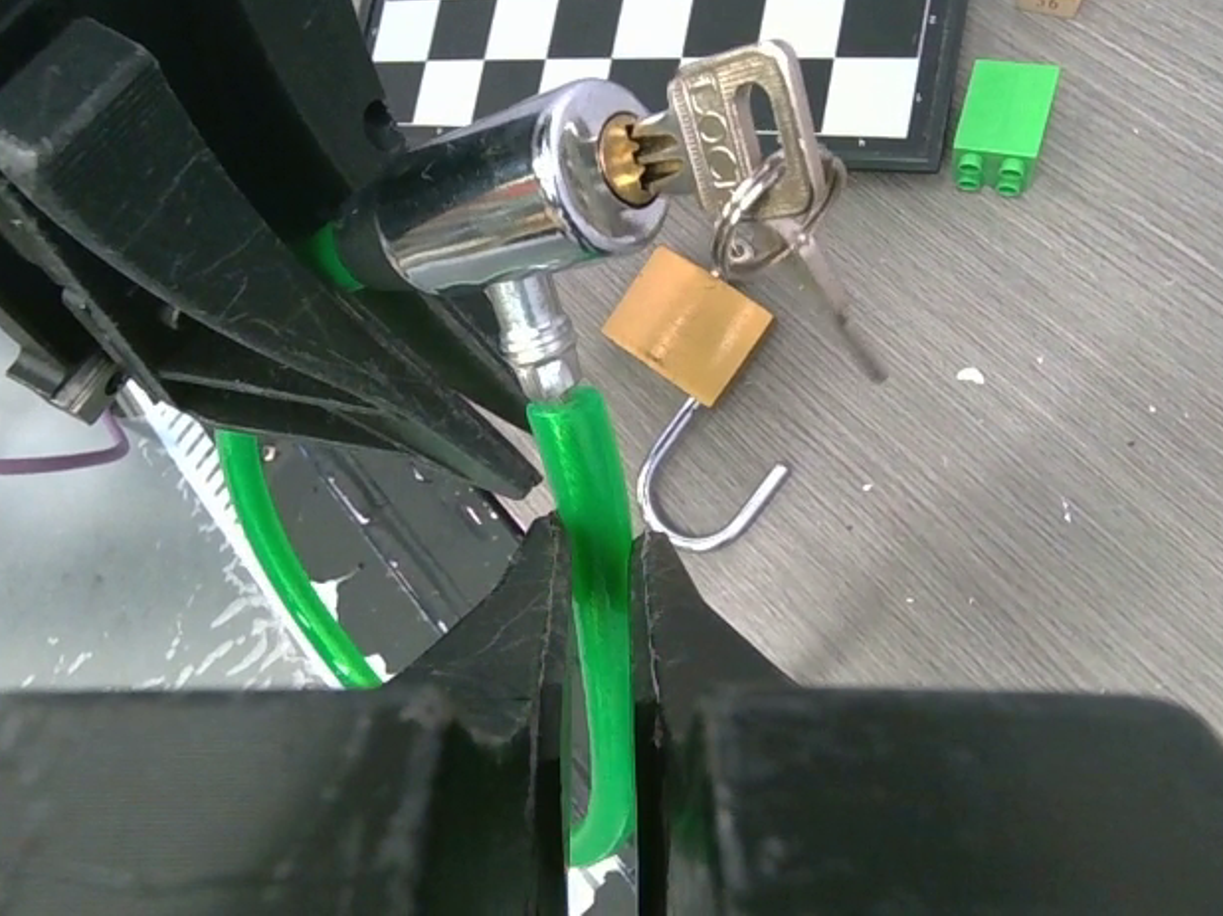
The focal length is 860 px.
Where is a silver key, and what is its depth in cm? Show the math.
Pixel: (703, 135)
Endpoints: (641, 159), (813, 121)
Span in pixels = √((813 − 641)² + (159 − 121)²) = 176 px
Real span ≈ 2.1 cm
Distance = focal length × real span ÷ span in pixels = 860 × 2.1 ÷ 176 = 10.3 cm
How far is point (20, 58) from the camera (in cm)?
10.4
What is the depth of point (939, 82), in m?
0.355
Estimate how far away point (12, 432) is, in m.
0.536
